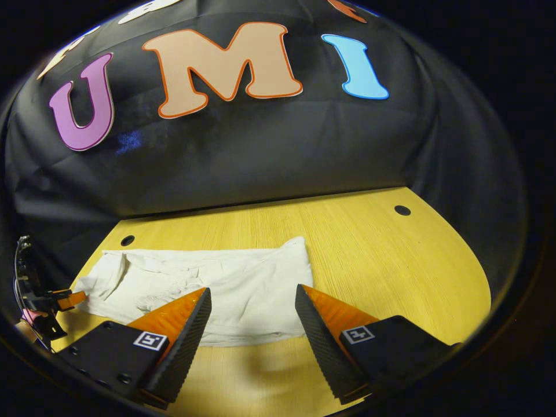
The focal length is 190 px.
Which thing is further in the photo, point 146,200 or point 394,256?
point 146,200

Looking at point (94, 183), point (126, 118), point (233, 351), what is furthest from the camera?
point (94, 183)

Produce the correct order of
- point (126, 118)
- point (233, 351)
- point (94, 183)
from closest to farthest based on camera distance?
point (233, 351) → point (126, 118) → point (94, 183)

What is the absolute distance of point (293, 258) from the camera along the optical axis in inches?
12.75

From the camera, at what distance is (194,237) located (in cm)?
48.0

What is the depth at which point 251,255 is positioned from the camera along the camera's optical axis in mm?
369

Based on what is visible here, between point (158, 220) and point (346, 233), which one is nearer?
point (346, 233)

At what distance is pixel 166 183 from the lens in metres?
0.468

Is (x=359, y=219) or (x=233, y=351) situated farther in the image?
(x=359, y=219)

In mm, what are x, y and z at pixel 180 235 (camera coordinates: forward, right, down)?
(492, -288, 91)

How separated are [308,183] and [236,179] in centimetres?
21.4

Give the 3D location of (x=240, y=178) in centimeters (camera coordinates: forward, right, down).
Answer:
(50.7, -10.3, -9.6)

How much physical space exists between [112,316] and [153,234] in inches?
13.60

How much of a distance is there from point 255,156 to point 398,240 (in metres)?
0.444

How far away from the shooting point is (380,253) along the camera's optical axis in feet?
1.200

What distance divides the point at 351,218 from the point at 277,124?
1.133ft

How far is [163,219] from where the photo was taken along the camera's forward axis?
22.69 inches

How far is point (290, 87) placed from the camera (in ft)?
1.252

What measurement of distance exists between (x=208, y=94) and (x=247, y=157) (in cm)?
21.5

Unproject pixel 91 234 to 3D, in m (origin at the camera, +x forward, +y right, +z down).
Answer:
(0.488, -0.797, 0.127)

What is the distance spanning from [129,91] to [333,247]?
66.0cm

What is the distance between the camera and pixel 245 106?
0.385 metres

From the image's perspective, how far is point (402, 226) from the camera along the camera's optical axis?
427mm
